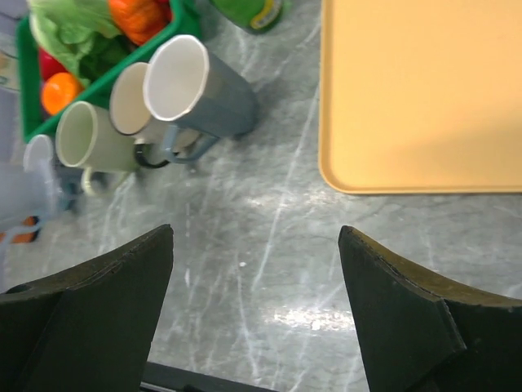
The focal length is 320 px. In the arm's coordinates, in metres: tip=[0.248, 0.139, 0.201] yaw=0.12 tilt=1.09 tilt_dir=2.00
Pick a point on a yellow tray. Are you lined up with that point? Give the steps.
Yellow tray: at (421, 75)
Where the gripper would land if lowered straight down: (361, 235)
Offset right in the image ~ 0.061 m
Offset up in the image ~ 0.149 m
Image right, in the arm's axes = (cos(yaw), sin(yaw)) = (cos(0.12), sin(0.12)) = (0.993, 0.120)
Image up, in the arm's axes = (-sin(yaw), cos(yaw)) = (-0.120, 0.993)
Move = offset right * image right + offset up * image up = 0.061 * (0.993, 0.120) + 0.149 * (-0.120, 0.993) = (0.043, 0.155) m
Target = tip + move = (0.248, 0.139) + (0.043, 0.155) = (0.291, 0.294) m
Distance to move = sqrt(0.043**2 + 0.155**2) = 0.161 m
Lined up (within 0.02 m)? 0.161 >= 0.02, so no
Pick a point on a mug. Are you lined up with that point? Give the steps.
Mug: at (183, 93)
Where the gripper would land if lowered straight down: (361, 235)
Offset right in the image ~ -0.155 m
Offset up in the image ~ 0.145 m
Image right, in the arm's axes = (cos(yaw), sin(yaw)) = (cos(0.12), sin(0.12)) = (0.993, 0.120)
Image up, in the arm's axes = (-sin(yaw), cos(yaw)) = (-0.120, 0.993)
Move = offset right * image right + offset up * image up = -0.155 * (0.993, 0.120) + 0.145 * (-0.120, 0.993) = (-0.171, 0.125) m
Target = tip + move = (0.248, 0.139) + (-0.171, 0.125) = (0.077, 0.264) m
Distance to move = sqrt((-0.171)**2 + 0.125**2) = 0.212 m
Lined up (within 0.02 m)? 0.212 >= 0.02, so no
